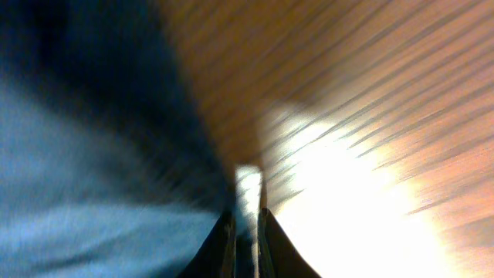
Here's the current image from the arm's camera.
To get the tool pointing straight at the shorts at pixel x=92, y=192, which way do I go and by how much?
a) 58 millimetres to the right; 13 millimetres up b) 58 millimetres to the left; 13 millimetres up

b

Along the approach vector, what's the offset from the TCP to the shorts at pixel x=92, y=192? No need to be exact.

5 millimetres

